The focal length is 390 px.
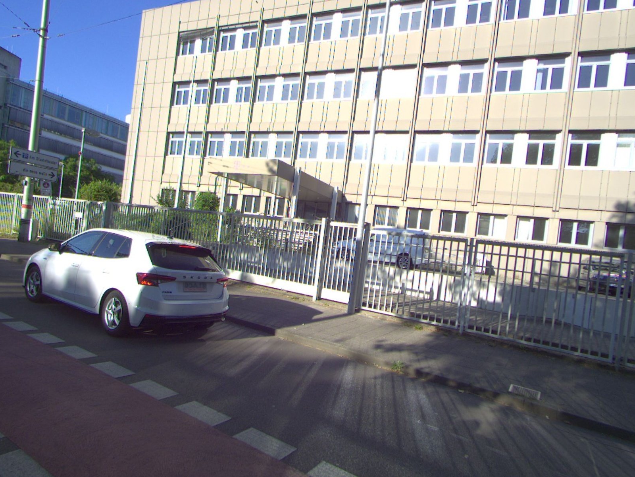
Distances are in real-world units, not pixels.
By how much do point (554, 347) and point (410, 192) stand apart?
2105cm

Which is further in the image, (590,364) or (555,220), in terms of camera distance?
(555,220)

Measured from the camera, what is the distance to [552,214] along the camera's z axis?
2416cm

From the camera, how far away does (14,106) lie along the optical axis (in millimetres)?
67902

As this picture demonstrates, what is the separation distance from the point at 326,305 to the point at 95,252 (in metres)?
5.23

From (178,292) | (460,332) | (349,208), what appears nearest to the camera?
(178,292)

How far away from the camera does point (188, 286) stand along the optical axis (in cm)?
546

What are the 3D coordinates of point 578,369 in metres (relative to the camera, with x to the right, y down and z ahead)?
(4.36, 2.09, 6.48)

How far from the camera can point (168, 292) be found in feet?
17.1

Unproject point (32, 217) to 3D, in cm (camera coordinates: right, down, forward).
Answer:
(-1291, -92, 1776)

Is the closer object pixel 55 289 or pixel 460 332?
pixel 55 289

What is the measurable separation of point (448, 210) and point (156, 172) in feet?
89.5

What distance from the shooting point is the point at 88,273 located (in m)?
5.76

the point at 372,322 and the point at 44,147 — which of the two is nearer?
the point at 372,322

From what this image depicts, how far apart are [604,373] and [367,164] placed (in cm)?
576

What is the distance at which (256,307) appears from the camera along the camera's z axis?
8.67 meters

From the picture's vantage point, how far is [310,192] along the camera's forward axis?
25.7 m

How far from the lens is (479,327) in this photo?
8918mm

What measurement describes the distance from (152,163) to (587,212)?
35882 mm

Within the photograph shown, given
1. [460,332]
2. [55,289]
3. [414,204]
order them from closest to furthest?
[55,289] < [460,332] < [414,204]

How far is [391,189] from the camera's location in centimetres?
2837

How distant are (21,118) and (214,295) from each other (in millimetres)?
79098

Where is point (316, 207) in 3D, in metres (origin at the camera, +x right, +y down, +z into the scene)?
(-0.12, -2.35, 31.33)
